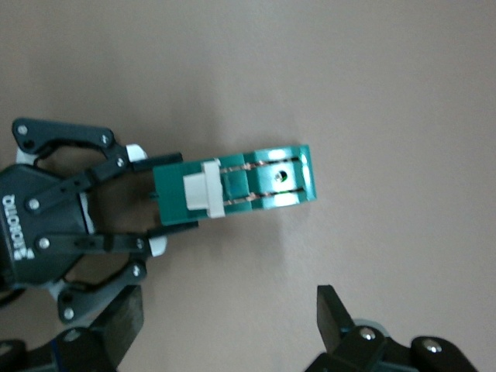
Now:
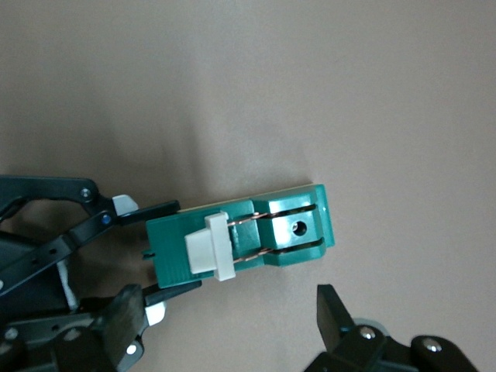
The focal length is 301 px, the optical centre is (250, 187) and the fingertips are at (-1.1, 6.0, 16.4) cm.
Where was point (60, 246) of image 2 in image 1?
[83, 179]
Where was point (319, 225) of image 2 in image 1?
[301, 177]
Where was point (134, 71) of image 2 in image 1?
[150, 44]
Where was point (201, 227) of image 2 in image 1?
[198, 171]
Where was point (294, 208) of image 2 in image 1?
[278, 159]
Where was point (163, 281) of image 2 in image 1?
[164, 218]
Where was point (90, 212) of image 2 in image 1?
[107, 156]
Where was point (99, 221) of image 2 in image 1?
[115, 164]
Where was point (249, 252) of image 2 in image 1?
[238, 197]
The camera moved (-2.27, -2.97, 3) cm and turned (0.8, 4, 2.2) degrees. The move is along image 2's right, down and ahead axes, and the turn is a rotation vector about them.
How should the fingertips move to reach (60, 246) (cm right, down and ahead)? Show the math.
Same point in image 1: (83, 179)
Lens distortion: small
Without the rotation = (83, 179) rotated by (-0.8, -4, -2.2) degrees = (54, 190)
Parallax in y = 190 - 246 = -56 px
Pixels from centre = 190 - 187 = 3 px
Depth = (focal length × move down - pixels from centre × move ahead) / parallax = (301 × (-2.97) - 3 × 3) / (-56) = (-893.97 - 9) / (-56) = -902.97 / (-56) = 16.1 cm
Right of the camera = (x - centre x) × depth / focal length = (60 - 250) × 16.1 / 301 = -10.2 cm
Down from the camera = (y - centre y) × depth / focal length = (246 - 187) × 16.1 / 301 = 3.2 cm
Offset = (right, down, depth) - fingertips = (-10.2, 3.2, 16.1) - (-1.1, 6.0, 16.4) = (-9.1, -2.8, -0.3) cm
Between the fingers? no
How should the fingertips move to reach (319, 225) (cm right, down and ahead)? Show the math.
Same point in image 1: (301, 177)
Lens distortion: small
Without the rotation = (301, 177) rotated by (-0.8, -4, -2.2) degrees = (279, 180)
Parallax in y = 180 - 225 = -45 px
Pixels from centre = 180 - 187 = -7 px
Depth = (focal length × move down - pixels from centre × move ahead) / parallax = (301 × (-2.97) - (-7) × 3) / (-45) = (-893.97 - (-21)) / (-45) = -872.97 / (-45) = 19.4 cm
Right of the camera = (x - centre x) × depth / focal length = (319 - 250) × 19.4 / 301 = 4.4 cm
Down from the camera = (y - centre y) × depth / focal length = (225 - 187) × 19.4 / 301 = 2.4 cm
Offset = (right, down, depth) - fingertips = (4.4, 2.4, 19.4) - (-1.1, 6.0, 16.4) = (5.5, -3.6, 3.0) cm
Between the fingers? no
